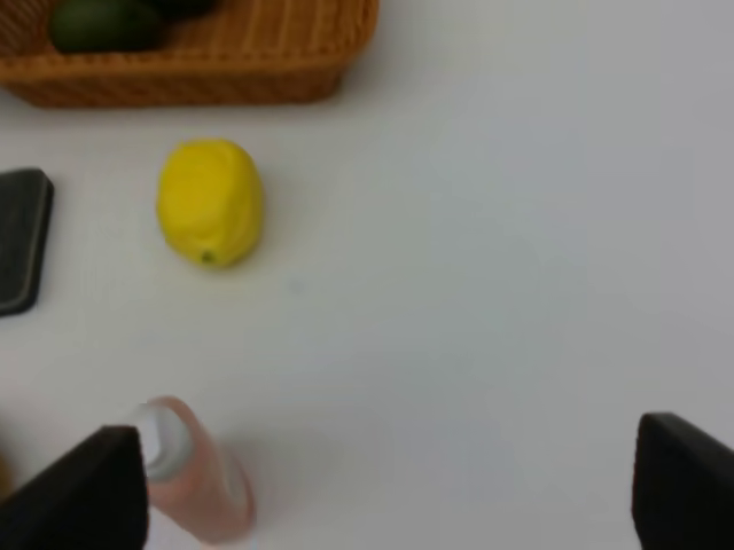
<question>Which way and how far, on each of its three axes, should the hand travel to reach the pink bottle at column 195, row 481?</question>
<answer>left by 7.0 centimetres; down by 10.2 centimetres; forward by 12.1 centimetres</answer>
